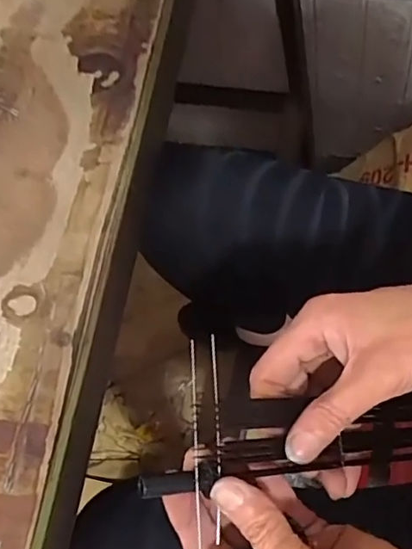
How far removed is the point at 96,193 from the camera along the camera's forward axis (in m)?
0.399

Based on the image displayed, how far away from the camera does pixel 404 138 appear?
0.850 meters

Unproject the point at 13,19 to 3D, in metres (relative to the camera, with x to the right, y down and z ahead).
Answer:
(-0.125, -0.166, 0.464)

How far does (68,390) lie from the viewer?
35.4cm

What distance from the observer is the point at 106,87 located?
1.402ft

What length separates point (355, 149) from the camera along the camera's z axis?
3.657ft

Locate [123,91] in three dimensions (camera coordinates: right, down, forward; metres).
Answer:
(-0.049, -0.114, 0.423)

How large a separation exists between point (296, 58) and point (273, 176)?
60.0 centimetres

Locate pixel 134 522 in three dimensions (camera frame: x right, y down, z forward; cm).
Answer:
(-5.3, 18.6, 40.0)

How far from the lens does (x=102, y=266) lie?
0.385 meters

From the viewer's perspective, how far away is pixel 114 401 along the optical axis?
3.608 feet

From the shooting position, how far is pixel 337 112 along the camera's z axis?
1.048 metres

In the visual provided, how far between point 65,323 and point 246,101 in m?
0.776

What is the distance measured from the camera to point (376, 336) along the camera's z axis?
10.17 inches

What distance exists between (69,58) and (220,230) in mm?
148

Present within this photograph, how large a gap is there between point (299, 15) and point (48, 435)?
29.95 inches

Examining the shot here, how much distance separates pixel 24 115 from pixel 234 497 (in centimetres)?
30.6
